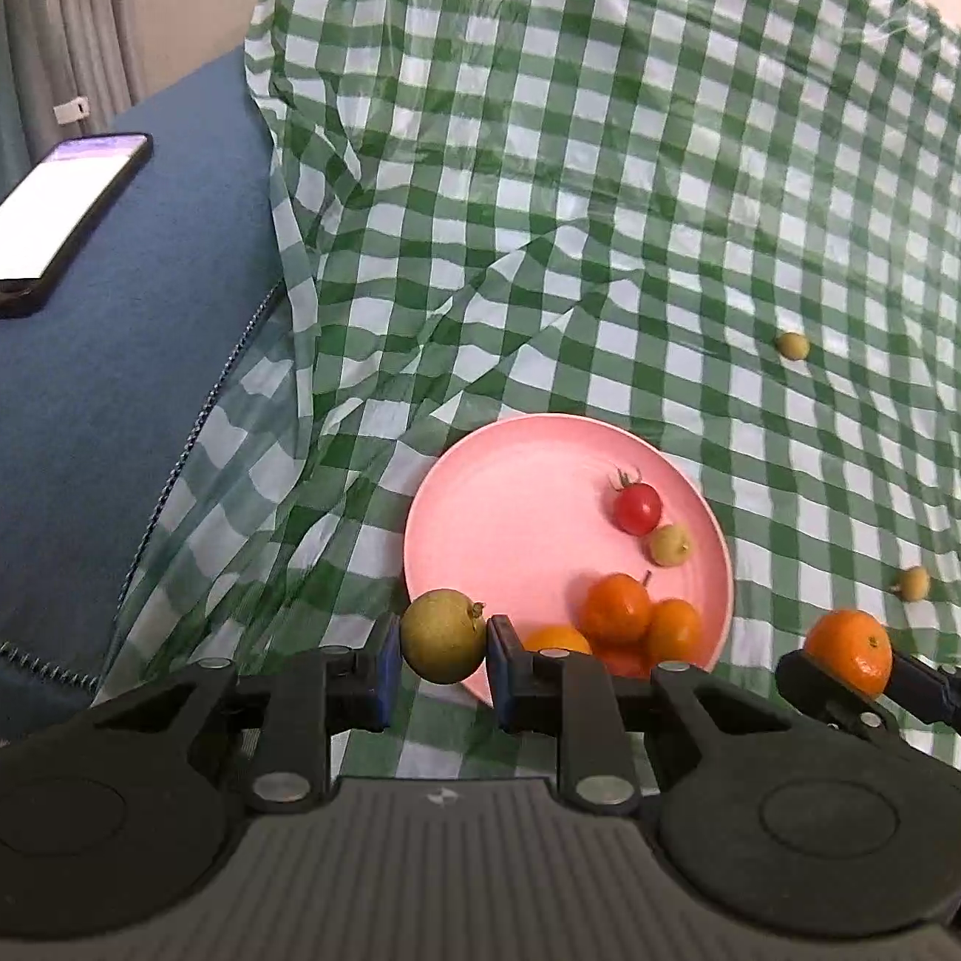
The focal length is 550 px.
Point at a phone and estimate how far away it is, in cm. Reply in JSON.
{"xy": [42, 221], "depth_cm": 20.1}
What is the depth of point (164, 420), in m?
0.268
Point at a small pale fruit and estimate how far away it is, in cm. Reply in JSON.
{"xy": [670, 545], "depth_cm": 31.1}
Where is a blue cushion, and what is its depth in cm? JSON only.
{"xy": [54, 459], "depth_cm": 19.1}
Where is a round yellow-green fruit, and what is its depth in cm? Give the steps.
Pixel: (442, 633)
Opposite edges: (440, 589), (446, 684)
Span in the image = √((446 − 440)² + (684 − 589)²) = 95 px
Physical span ≈ 2.4 cm
Distance = focal length × physical span ÷ span in the image = 550 × 2.4 ÷ 95 = 13.9 cm
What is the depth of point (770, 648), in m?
0.300
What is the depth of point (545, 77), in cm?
42.2
